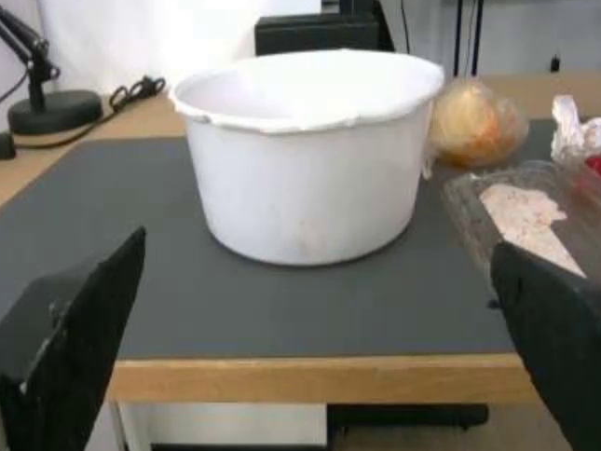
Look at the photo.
> From where the camera is, is pixel 149,317 the more distant one compared to pixel 129,423?
nope
> Tell me the distance from the viewpoint to pixel 8,436. Round it. Write numbers in words.
seven centimetres
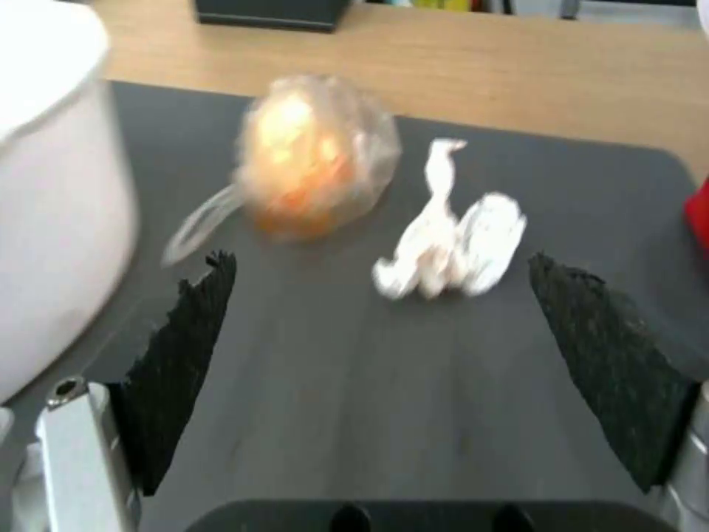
> From where the camera is, is pixel 610,261 the more distant one compared to pixel 631,69?
nope
> Tell me the distance from the viewpoint to pixel 211,128. Round it. Write numbers in words.
thirty-one centimetres
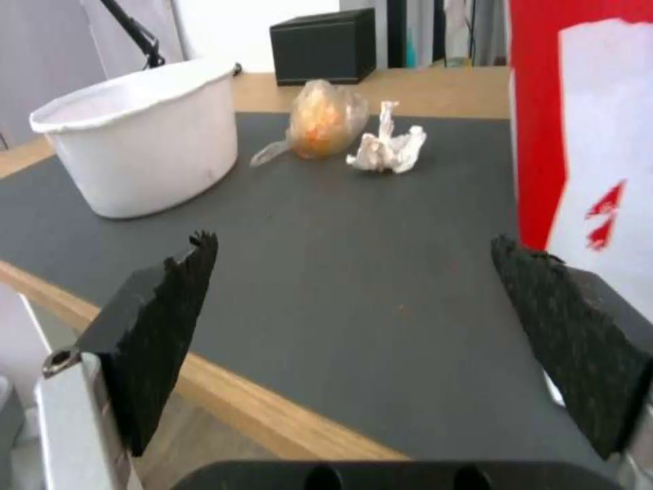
> From where the camera is, is pixel 52,180 the more distant one compared to pixel 115,69?
nope
> Tell me the distance from the viewpoint to pixel 56,88. Round it. Write numbers in words.
one hundred centimetres
